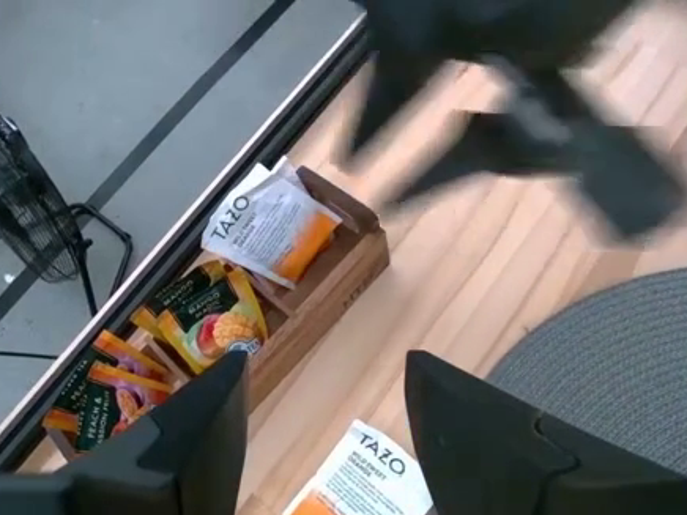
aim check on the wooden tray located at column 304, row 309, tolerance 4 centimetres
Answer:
no
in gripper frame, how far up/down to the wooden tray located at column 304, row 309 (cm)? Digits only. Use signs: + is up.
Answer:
-6.8
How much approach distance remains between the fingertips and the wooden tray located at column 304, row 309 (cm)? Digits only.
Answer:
20.3
